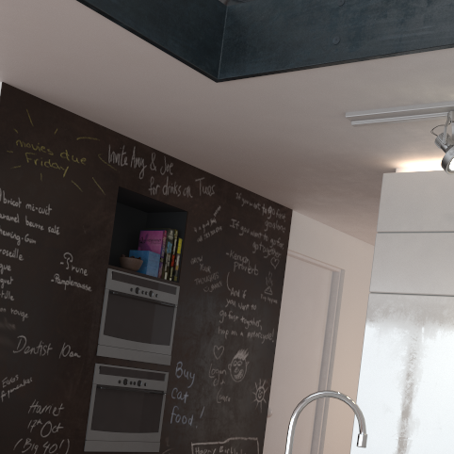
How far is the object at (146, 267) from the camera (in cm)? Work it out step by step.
Edges: (129, 256), (160, 256)
True size: about 17.2 cm
Size in pixels = 160 - 129 = 31 px
Focal length: about 840 px
Distance from the camera = focal length * true size / size in pixels = 840 * 17.2 / 31 = 466.1 cm
